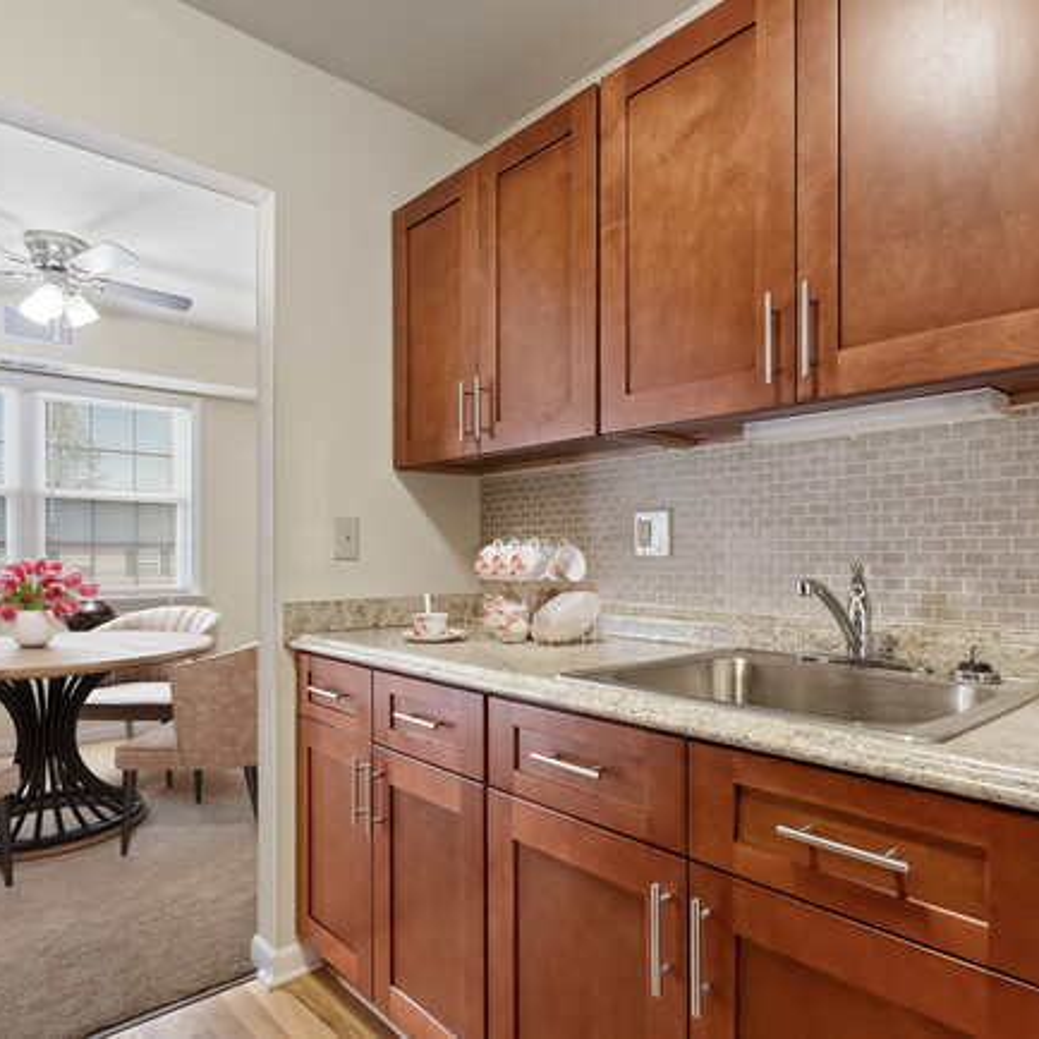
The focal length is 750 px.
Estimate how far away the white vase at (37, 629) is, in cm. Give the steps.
Opposite edges: (8, 628), (59, 628)
True span ~ 21.2 cm
Span in the image = 59 - 8 = 51 px
Distance = focal length * true span / span in the image = 750 * 21.2 / 51 = 311.8 cm
